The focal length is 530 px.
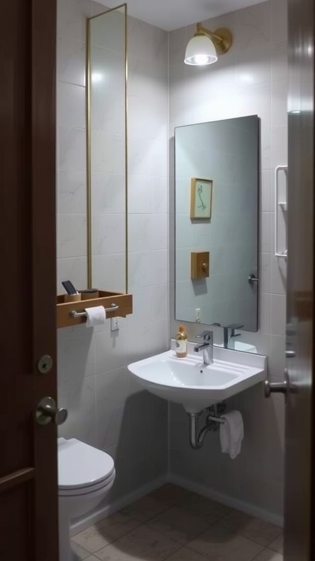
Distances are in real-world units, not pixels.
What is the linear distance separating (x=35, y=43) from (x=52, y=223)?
0.50 meters

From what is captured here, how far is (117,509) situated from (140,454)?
1.03ft

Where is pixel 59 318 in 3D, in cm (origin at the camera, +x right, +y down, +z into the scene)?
(-42, 16, 226)

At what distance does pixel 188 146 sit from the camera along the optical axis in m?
2.95

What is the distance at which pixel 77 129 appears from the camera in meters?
2.51

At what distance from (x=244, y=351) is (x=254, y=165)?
97 centimetres

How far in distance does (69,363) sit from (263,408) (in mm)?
1039

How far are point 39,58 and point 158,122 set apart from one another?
1.57 metres

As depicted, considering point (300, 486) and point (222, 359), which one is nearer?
point (300, 486)

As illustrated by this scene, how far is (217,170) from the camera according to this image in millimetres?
2850

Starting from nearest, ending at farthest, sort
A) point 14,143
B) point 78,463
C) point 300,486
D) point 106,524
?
point 300,486 < point 14,143 < point 78,463 < point 106,524

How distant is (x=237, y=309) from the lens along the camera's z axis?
281cm

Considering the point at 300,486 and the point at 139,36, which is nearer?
the point at 300,486

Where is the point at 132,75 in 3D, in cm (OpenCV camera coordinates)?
(-14, -109, 280)

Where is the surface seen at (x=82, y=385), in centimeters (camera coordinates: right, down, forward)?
(-38, 53, 264)

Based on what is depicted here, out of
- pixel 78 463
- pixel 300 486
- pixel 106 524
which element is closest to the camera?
pixel 300 486

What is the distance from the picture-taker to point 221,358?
288 centimetres

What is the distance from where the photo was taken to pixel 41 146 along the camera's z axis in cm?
149

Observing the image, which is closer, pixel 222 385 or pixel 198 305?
pixel 222 385

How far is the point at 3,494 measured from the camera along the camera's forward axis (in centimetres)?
145

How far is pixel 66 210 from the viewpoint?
2.49m

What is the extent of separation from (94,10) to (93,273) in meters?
1.28

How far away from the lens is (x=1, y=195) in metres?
1.41
